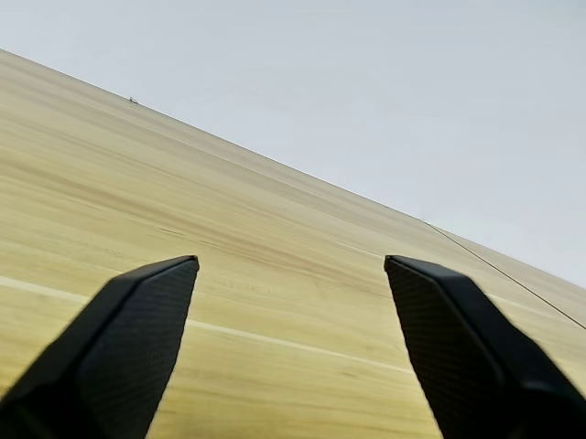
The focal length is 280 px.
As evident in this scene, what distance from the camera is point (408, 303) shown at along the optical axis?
8.6 cm

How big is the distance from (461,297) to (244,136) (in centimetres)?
61.0

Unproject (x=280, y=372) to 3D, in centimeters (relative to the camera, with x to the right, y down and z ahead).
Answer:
(-0.7, 6.9, 14.1)

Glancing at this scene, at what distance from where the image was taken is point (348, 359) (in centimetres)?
16.8

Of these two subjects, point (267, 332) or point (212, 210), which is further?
point (212, 210)

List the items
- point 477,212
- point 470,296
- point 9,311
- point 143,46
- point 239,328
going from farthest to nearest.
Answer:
1. point 477,212
2. point 143,46
3. point 239,328
4. point 9,311
5. point 470,296

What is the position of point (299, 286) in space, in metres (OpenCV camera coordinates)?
(0.005, 0.040, 0.221)

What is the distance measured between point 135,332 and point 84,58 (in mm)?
686

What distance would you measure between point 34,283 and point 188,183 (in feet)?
0.687

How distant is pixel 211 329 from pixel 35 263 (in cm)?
9.7

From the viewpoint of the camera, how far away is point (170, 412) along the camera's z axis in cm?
10.7

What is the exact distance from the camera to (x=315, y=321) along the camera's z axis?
190mm

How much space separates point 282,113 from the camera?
59.3 cm

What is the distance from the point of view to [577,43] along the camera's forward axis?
20.81 inches

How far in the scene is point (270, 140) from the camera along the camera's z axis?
61.5 cm

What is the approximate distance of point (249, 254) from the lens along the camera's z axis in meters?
0.238

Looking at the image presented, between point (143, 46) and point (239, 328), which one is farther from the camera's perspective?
point (143, 46)

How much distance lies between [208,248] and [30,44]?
2.057 feet

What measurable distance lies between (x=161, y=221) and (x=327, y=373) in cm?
17.4

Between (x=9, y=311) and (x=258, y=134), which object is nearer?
(x=9, y=311)

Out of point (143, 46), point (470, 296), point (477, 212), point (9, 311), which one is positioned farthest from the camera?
point (477, 212)

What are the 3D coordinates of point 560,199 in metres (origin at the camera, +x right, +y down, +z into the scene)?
(0.640, -0.089, 0.660)

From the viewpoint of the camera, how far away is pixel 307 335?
0.174m
